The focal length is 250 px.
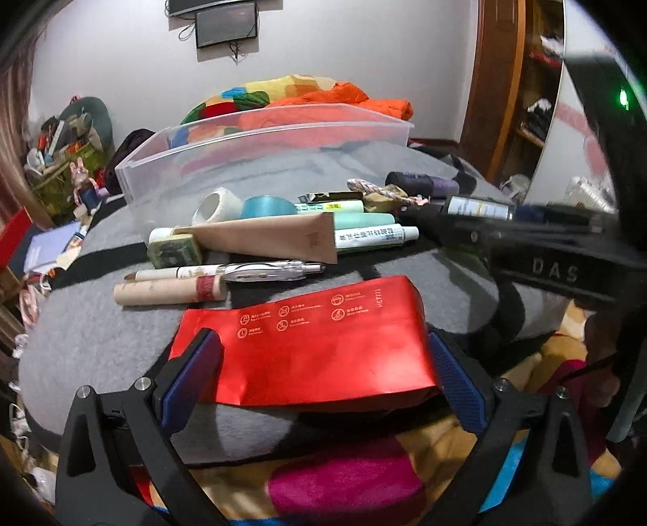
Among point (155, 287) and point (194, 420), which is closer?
point (194, 420)

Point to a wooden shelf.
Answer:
(514, 97)

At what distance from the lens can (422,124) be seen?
75.52 inches

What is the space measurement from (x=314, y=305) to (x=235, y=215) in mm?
90

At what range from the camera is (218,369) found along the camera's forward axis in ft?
0.33

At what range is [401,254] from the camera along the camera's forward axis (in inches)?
6.46

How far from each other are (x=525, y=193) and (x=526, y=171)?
9.40 inches

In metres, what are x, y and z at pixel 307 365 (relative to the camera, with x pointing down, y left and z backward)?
(0.041, 0.006, -0.091)

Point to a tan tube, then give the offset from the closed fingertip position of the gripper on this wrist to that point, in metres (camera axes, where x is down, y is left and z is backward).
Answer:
(267, 243), offset (-0.045, 0.033, -0.015)

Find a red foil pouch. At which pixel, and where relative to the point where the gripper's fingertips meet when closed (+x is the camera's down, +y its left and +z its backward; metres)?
[320, 344], offset (-0.001, 0.001, 0.034)

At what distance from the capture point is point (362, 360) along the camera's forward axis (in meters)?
0.09

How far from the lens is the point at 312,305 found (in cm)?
11.0

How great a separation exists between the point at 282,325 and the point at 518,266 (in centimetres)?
10.3

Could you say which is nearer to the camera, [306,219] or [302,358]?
[302,358]

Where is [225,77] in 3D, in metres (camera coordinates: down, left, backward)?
(-1.233, 0.659, -1.237)

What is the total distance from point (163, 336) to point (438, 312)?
0.16 m

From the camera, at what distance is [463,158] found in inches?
80.58

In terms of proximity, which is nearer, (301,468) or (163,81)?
(301,468)

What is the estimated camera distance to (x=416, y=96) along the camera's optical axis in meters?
1.70

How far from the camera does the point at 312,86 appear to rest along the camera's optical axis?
0.81m
